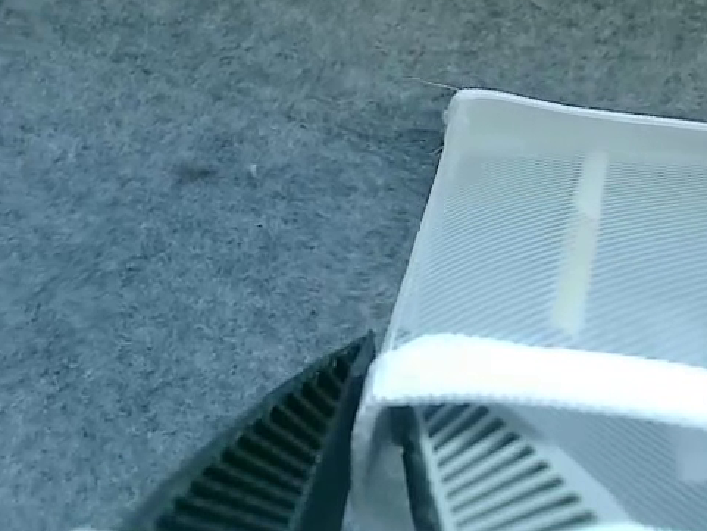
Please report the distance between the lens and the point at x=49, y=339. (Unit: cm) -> 29.1
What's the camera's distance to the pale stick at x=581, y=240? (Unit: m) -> 0.251
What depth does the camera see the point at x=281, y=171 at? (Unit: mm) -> 298
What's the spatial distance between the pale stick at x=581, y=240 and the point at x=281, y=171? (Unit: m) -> 0.133
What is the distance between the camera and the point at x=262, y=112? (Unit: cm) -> 30.9
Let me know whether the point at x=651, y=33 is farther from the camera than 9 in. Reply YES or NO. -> YES
